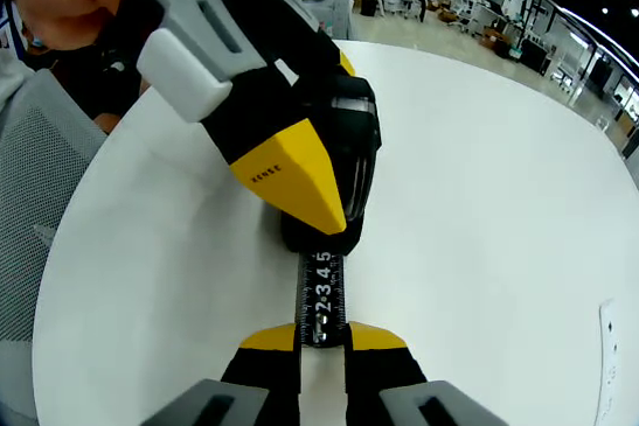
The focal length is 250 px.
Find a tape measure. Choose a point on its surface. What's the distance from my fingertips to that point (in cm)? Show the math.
Where the fingertips would meet: at (334, 320), depth: about 12.5 cm
Tape measure: at (320, 307), depth: about 11.5 cm
Ahead = object depth - fingertip depth = 11.5 - 12.5 = -1.0 cm
Right of the fingertips: about -0.7 cm
Down from the fingertips: about -1.2 cm
Total distance = sqrt(ahead^2 + right^2 + down^2) = sqrt((-1.0)^2 + (-0.7)^2 + (-1.2)^2) = 1.7 cm
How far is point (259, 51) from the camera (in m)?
0.068
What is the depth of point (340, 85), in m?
0.109
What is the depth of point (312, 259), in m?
0.130
